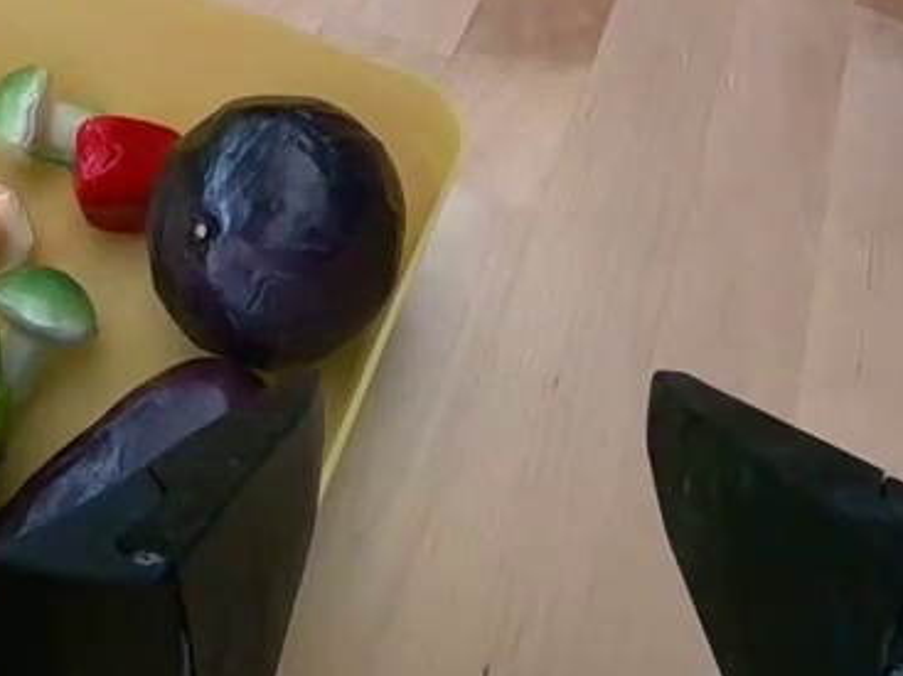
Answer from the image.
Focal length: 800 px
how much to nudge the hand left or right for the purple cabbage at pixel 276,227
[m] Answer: 0.039 metres to the left
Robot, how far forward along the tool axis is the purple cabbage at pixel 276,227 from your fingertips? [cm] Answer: around 7.3 centimetres
